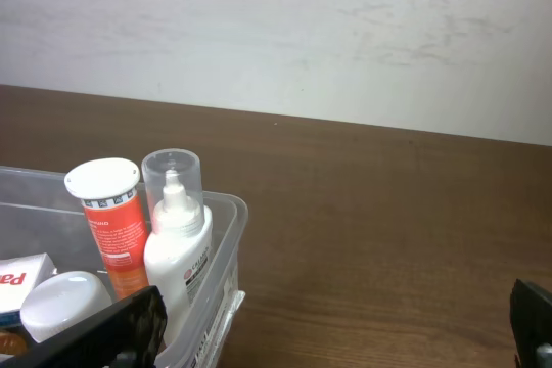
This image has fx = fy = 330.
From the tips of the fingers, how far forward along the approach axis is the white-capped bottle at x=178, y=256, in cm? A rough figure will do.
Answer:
8 centimetres
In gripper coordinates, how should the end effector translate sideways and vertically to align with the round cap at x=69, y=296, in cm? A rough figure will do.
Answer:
11 centimetres to the left, then 4 centimetres down
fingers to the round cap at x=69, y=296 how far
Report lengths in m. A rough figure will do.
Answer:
0.12 metres
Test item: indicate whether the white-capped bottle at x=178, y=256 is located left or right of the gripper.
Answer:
Left
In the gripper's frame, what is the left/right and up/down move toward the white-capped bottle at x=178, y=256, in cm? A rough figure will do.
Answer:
8 centimetres to the left, then 5 centimetres down
